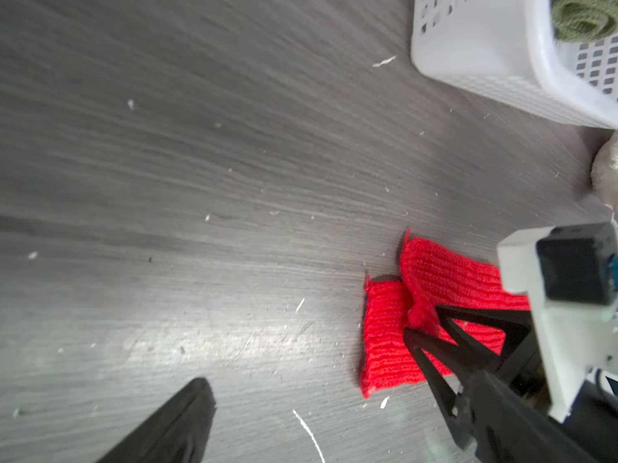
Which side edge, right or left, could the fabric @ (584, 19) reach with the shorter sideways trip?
Right
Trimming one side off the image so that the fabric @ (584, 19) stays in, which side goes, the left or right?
Left
